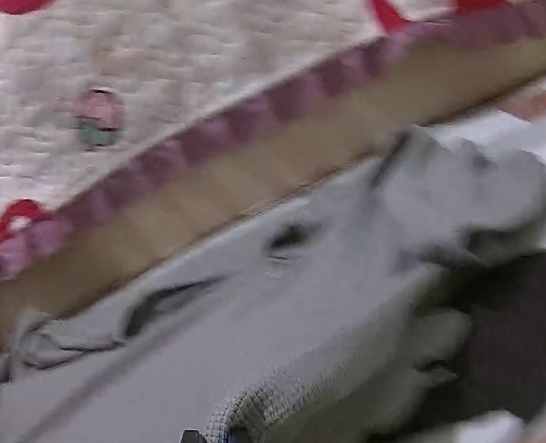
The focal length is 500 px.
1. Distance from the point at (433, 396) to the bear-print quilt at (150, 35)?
Somewhere around 47.5 cm.
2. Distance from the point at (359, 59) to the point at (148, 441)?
Somewhere around 43.8 cm.
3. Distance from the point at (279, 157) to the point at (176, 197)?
Somewhere around 13.4 cm.
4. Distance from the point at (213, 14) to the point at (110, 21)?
Somewhere around 11.5 cm.
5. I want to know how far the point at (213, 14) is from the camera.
Maybe 53.4 cm.
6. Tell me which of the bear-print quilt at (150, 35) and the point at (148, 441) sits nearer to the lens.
It's the point at (148, 441).
